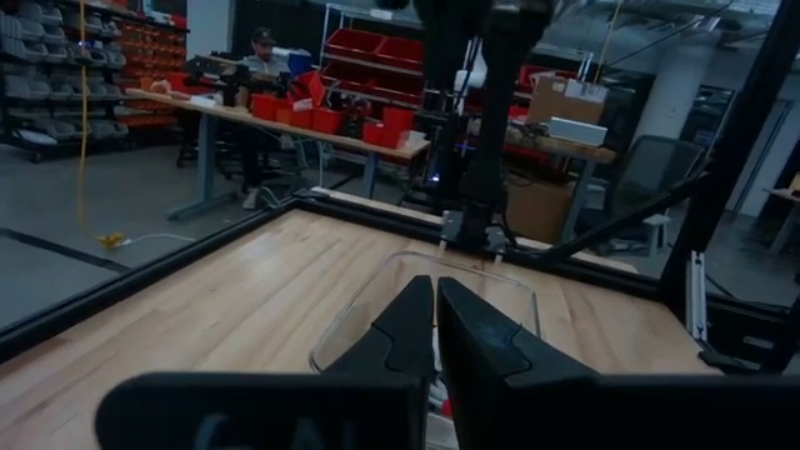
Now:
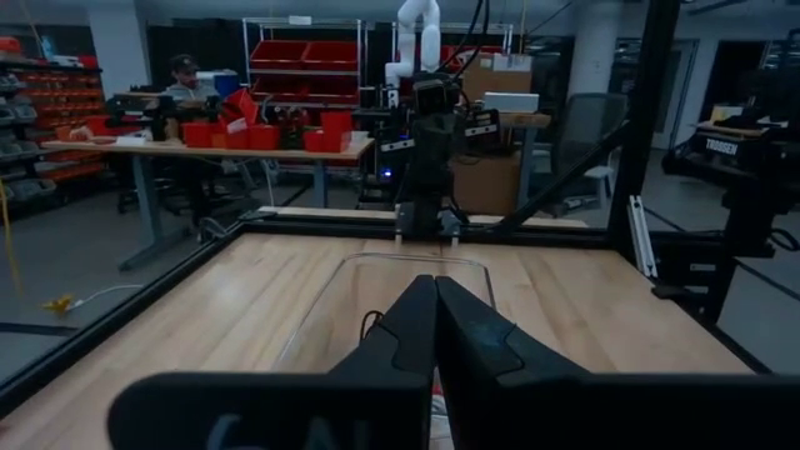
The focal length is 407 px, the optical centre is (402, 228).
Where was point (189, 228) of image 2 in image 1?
[237, 193]
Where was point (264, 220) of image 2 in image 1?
[316, 200]
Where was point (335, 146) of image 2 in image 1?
[392, 142]
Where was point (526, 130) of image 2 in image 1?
[586, 162]
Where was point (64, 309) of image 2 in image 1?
[113, 245]
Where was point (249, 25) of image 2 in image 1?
[331, 11]
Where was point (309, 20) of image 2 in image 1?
[389, 16]
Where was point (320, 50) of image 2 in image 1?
[394, 46]
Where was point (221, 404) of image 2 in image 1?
on the gripper
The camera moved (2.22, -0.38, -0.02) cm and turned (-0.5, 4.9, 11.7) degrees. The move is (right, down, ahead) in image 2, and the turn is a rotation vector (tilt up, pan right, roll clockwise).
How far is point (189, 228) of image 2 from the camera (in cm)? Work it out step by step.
In image 1: (237, 193)
Lens distortion: small
Without the rotation = (237, 193) rotated by (0.5, -4.9, -11.7) degrees = (191, 227)
Parallax in x = 191 - 189 = 2 px, too small to triangulate
Depth ≈ 313.5 cm
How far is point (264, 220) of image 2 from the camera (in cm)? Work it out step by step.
In image 1: (316, 200)
Lens distortion: small
Without the rotation = (316, 200) rotated by (0.5, -4.9, -11.7) degrees = (275, 218)
Parallax in x = 275 - 264 = 11 px
Pixels from centre = 275 - 402 = -127 px
Depth = (focal length × move right - pixels from centre × move ahead) / parallax = (407 × 2.22 - (-127) × (-0.02)) / 11 = (903.54 - 2.54) / 11 = 901 / 11 = 81.9 cm
